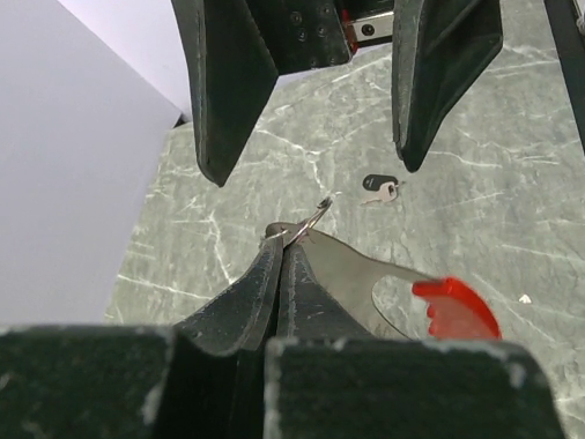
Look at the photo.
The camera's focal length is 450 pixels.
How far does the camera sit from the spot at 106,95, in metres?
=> 0.819 meters from the camera.
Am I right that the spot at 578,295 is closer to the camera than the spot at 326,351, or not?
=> no
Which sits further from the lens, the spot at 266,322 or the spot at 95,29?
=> The spot at 95,29 is further.
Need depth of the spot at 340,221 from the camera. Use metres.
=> That's 0.567 meters.
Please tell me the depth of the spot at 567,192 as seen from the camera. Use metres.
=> Depth: 0.424 meters.
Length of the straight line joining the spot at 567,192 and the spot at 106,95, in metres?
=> Just about 0.747 meters.
